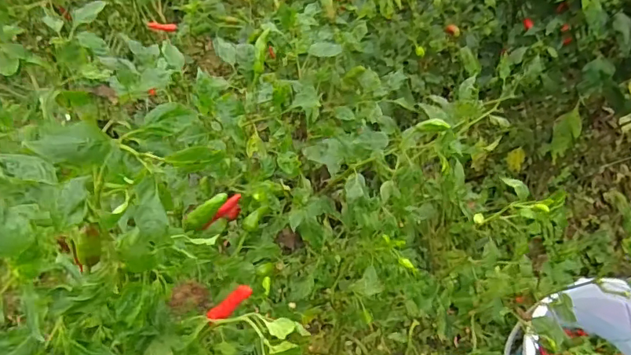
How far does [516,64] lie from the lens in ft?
2.67

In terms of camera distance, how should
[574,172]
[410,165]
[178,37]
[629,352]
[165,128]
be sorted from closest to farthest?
[165,128] → [410,165] → [178,37] → [629,352] → [574,172]

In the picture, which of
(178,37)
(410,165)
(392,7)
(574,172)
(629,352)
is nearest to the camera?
(410,165)

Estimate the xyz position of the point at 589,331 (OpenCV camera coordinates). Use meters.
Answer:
(0.639, 0.361, 1.118)

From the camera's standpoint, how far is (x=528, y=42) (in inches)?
31.08

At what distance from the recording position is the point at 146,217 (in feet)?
0.65

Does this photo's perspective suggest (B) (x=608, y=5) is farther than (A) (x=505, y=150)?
No

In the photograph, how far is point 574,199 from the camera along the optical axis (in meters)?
1.33

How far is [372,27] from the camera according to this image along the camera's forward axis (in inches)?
26.63

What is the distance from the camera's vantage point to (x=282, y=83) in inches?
14.50

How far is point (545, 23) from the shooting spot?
2.488 ft

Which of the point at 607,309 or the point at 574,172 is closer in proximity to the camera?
the point at 607,309

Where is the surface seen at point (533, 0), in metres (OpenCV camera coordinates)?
(0.359, -0.292, 0.789)

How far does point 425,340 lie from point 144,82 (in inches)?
15.27

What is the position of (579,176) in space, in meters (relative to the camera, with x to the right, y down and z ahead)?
(0.745, -0.003, 1.348)

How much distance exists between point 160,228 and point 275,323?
10.3 cm

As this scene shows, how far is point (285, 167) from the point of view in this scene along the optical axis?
0.37 metres

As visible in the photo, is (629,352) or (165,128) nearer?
(165,128)

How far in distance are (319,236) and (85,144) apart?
0.29m

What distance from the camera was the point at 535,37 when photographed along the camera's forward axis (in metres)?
0.77

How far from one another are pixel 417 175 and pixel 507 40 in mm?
589

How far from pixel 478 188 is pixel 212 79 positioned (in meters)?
1.07

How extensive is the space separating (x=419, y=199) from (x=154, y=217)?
46.6 cm
